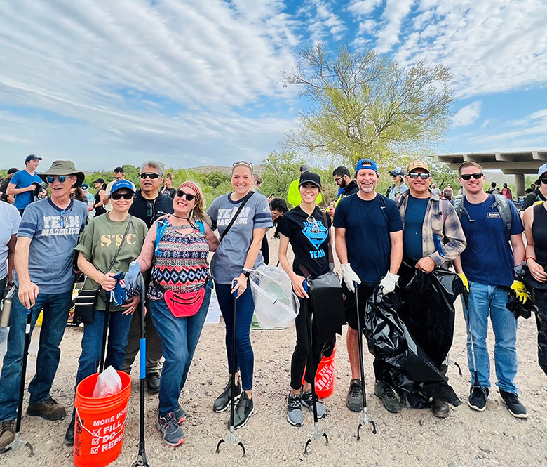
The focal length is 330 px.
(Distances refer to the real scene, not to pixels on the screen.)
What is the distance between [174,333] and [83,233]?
1.10 m

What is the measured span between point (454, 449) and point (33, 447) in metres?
3.26

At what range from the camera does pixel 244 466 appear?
2.41 meters

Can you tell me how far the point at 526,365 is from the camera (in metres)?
3.84

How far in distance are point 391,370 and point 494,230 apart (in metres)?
1.60

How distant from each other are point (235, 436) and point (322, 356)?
1.00 m

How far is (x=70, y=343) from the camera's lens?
14.3 feet

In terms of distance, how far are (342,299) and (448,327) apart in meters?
0.99

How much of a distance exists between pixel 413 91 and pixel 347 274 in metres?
21.9

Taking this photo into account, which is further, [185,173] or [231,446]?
[185,173]

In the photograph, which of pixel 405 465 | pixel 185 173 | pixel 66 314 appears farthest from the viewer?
pixel 185 173

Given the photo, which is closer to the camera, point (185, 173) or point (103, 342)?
point (103, 342)

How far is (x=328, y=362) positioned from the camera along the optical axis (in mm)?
3133

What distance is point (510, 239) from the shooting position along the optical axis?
10.1 ft

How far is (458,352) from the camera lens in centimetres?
414

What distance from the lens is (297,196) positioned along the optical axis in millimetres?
6586

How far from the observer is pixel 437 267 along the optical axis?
119 inches

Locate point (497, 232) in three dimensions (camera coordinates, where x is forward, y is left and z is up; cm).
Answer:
(304, -207, 1)

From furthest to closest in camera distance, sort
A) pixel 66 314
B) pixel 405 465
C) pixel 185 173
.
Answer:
pixel 185 173 → pixel 66 314 → pixel 405 465

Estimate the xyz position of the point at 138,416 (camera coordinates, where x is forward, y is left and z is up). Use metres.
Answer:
(2.95, 1.21, -1.63)

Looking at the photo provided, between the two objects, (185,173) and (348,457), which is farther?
(185,173)

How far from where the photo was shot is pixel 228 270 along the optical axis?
9.50 feet

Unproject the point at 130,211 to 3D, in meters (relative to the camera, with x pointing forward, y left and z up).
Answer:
(3.45, 1.49, 0.23)
